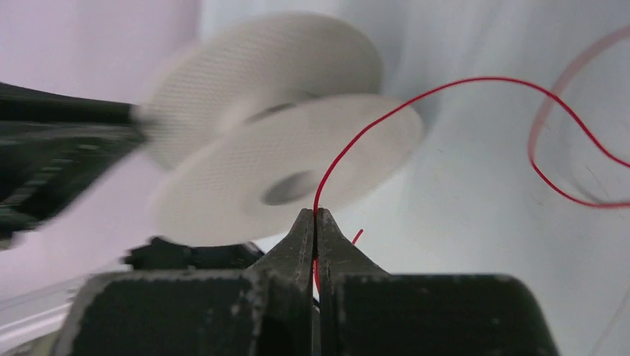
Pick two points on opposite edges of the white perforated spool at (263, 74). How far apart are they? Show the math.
Real size ≈ 15.9 cm
Edges: (140, 120), (365, 37)
Size in the image = √((365 - 140)² + (120 - 37)²) = 240 px
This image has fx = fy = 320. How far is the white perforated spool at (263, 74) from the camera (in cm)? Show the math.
Depth = focal length × real size / size in the image = 320 × 15.9 / 240 = 21.2 cm
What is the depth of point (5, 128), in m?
0.162
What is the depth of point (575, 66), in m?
0.194
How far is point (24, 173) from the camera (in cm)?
17.5
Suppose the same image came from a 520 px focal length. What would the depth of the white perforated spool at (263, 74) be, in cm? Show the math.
Depth = focal length × real size / size in the image = 520 × 15.9 / 240 = 34.5 cm
